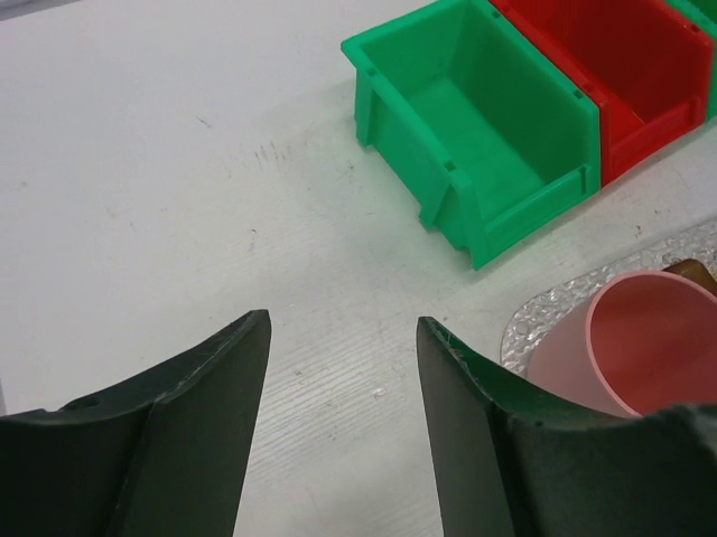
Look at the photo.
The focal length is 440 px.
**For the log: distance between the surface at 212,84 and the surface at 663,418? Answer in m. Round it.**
0.43 meters

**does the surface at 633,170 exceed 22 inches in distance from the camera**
no

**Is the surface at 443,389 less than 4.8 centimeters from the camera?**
no

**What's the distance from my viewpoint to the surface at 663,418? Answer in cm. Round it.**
3 centimeters

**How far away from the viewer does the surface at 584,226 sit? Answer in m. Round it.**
0.35 meters

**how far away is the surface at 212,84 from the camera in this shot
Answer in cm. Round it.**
39 centimeters

